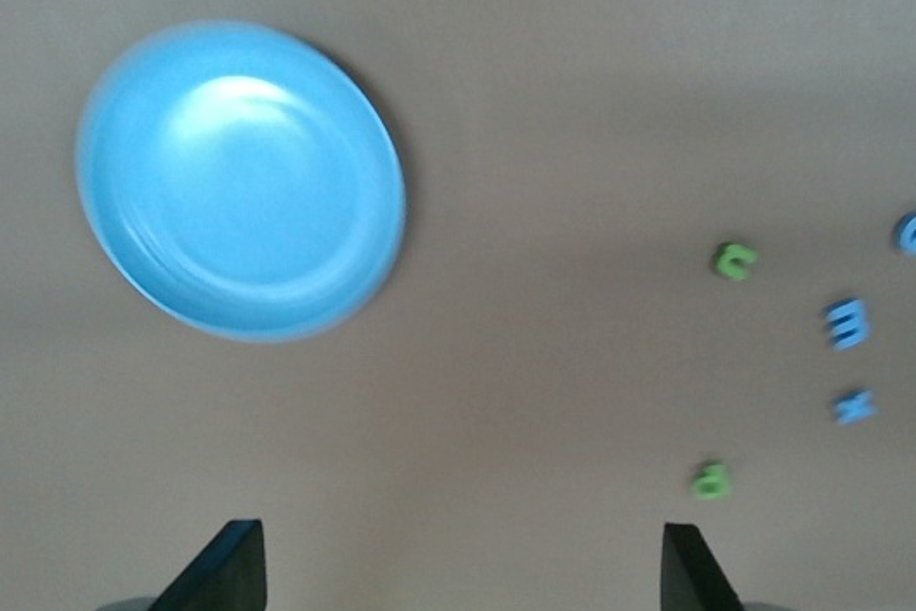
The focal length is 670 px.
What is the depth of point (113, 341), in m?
0.479
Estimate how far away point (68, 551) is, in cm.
54.1
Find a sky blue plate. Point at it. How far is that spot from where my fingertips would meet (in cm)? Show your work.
Where the fingertips would meet: pixel (462, 560), depth ~ 16.4 cm
Sky blue plate: pixel (240, 172), depth ~ 44.0 cm
Ahead = object depth - fingertip depth = 44.0 - 16.4 = 27.6 cm
Right of the fingertips ~ -16.4 cm
Down from the fingertips ~ -15.0 cm
Distance = sqrt(ahead**2 + right**2 + down**2) = sqrt(27.6**2 + (-16.4)**2 + (-15.0)**2) = 35.4 cm
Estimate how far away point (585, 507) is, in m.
0.566
